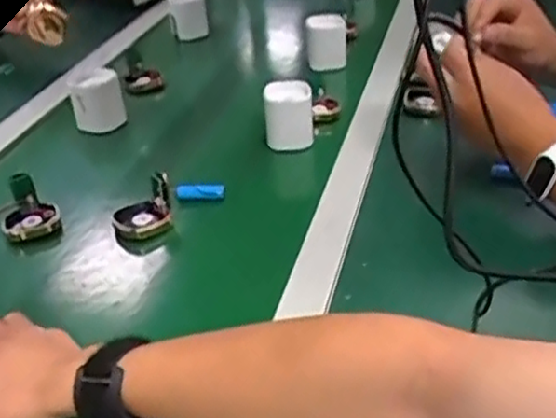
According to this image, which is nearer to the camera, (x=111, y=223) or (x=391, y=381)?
(x=391, y=381)

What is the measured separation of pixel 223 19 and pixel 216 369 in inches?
48.54

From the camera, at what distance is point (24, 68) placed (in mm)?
1267

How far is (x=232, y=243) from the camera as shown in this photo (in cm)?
90.8

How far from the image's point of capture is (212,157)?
2.877ft

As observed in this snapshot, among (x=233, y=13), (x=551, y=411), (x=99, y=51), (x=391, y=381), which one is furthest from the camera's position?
(x=233, y=13)

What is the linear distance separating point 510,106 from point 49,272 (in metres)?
0.47

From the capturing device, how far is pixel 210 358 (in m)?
0.41

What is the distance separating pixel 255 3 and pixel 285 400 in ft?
5.12

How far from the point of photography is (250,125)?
2.811 feet

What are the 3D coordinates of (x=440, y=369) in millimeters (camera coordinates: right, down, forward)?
(75, 74, 327)

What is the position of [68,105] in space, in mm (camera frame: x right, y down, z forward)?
(-281, -138, 970)

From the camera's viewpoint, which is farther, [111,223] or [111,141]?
[111,141]

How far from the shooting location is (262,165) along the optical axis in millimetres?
865

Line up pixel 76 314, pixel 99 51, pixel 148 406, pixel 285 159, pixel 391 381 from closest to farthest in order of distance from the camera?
pixel 391 381, pixel 148 406, pixel 76 314, pixel 285 159, pixel 99 51

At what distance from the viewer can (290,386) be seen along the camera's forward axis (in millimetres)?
378

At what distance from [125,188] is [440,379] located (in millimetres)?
542

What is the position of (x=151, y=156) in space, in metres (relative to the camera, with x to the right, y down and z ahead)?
(-0.151, -0.063, 0.856)

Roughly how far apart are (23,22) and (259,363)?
87.9 centimetres

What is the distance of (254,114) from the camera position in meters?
0.85

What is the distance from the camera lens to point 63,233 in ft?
2.46

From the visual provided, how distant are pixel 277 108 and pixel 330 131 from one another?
4.27 inches
